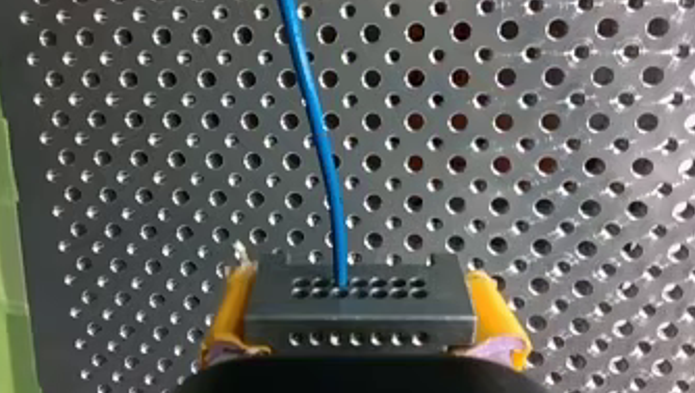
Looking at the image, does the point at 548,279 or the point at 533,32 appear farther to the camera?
the point at 548,279

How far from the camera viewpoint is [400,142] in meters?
0.296

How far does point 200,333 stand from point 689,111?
26.8 centimetres

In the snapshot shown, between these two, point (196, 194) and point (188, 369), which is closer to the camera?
point (196, 194)

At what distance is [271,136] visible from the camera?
308mm

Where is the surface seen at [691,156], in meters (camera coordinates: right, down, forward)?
(0.151, -0.017, 0.275)

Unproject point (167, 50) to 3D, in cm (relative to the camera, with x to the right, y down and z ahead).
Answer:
(-8.6, -7.0, 30.1)

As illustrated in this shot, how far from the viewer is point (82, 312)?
35.6 centimetres

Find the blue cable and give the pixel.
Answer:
(309, 90)

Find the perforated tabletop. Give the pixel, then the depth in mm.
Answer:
[581,142], 281 mm

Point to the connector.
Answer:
(361, 296)

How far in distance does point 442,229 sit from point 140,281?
169mm

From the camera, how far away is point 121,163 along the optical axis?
1.061ft

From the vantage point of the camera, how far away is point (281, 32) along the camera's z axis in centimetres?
29.3

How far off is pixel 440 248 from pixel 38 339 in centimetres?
24.0

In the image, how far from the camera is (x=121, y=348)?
358 millimetres

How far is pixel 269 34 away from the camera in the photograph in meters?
0.291

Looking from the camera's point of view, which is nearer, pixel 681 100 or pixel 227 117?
pixel 681 100

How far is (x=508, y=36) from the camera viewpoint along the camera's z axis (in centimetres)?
27.6

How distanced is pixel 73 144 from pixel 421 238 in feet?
0.605
